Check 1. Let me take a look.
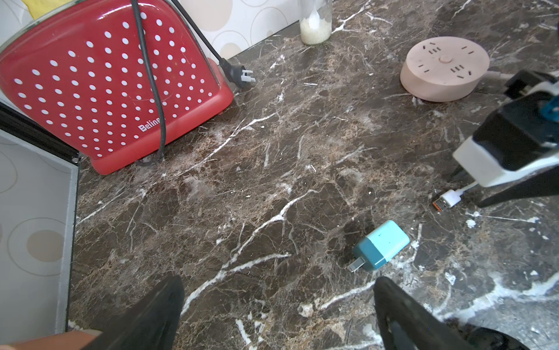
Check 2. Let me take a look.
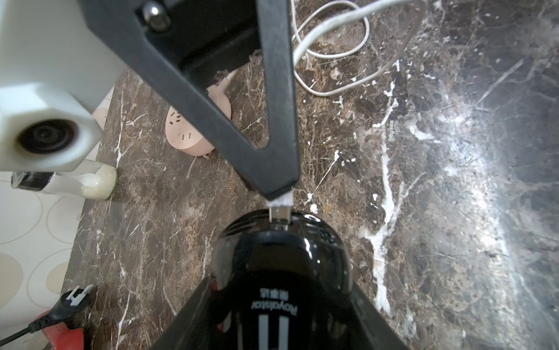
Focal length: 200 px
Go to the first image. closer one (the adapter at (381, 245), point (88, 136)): The adapter at (381, 245)
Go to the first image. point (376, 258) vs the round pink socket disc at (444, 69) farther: The round pink socket disc at (444, 69)
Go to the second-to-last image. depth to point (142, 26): 9.8 inches
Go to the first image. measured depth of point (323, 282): 8.7 inches
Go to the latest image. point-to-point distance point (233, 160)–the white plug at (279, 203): 0.9 inches
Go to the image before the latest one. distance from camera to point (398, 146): 10.7 inches
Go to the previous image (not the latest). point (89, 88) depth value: 10.4 inches
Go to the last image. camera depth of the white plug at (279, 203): 2.8 inches
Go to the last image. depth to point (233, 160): 2.6 inches
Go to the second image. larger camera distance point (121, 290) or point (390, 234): Point (121, 290)
